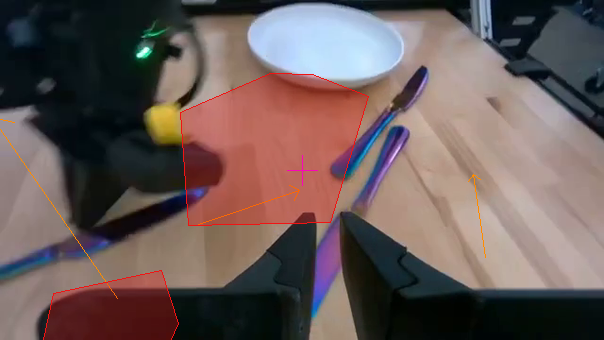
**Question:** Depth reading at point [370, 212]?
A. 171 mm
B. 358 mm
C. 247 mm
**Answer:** C. 247 mm

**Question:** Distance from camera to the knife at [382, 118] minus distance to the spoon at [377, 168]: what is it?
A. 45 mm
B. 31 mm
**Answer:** A. 45 mm

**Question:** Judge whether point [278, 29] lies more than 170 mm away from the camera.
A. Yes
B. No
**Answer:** A. Yes

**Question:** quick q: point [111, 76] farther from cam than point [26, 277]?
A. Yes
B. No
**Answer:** B. No

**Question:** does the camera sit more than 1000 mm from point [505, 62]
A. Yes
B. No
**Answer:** B. No

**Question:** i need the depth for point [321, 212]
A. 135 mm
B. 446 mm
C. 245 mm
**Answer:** C. 245 mm

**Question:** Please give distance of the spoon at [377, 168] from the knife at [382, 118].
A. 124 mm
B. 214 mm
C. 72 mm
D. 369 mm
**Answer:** C. 72 mm

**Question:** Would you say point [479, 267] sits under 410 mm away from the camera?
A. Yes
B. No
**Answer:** A. Yes

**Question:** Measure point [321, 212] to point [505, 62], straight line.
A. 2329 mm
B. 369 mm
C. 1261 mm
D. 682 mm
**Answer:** B. 369 mm

